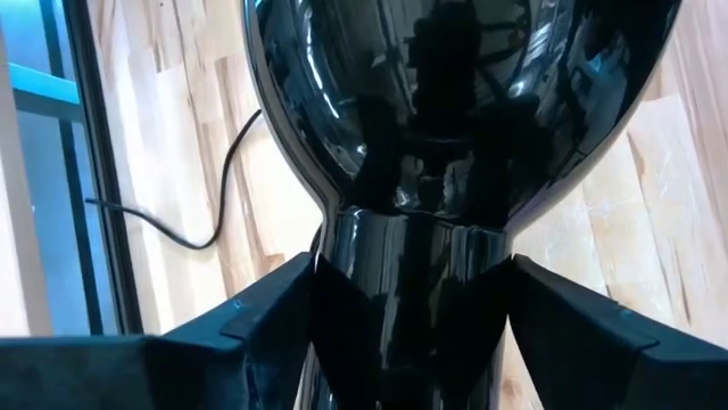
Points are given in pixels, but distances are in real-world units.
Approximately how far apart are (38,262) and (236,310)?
567mm

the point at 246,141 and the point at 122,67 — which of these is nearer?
the point at 246,141

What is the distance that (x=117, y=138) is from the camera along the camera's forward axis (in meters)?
0.489

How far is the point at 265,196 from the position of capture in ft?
1.391

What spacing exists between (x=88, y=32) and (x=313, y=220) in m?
0.421

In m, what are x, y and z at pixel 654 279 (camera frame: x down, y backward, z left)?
(0.061, -0.314, -0.248)

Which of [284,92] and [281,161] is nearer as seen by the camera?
[284,92]

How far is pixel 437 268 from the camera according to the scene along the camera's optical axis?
0.086 metres

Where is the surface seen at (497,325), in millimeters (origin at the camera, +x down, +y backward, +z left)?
(30, -95, -34)

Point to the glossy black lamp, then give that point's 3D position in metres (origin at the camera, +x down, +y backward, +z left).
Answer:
(455,137), at (-0.015, -0.080, -0.019)

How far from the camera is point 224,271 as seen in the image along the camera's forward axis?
442mm

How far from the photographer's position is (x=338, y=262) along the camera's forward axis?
0.092m

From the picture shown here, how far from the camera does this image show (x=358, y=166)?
85mm

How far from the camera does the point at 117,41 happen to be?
488mm

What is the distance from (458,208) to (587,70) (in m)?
0.039

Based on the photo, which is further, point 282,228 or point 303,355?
point 282,228

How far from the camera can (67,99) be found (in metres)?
0.854

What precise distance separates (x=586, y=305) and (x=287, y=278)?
64mm
